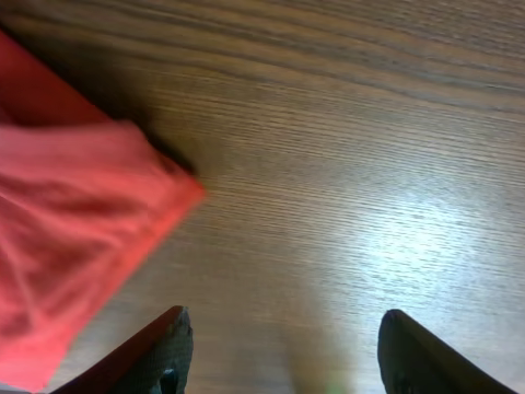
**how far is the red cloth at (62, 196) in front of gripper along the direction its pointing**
10.9 cm

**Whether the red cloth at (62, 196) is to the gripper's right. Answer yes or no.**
no

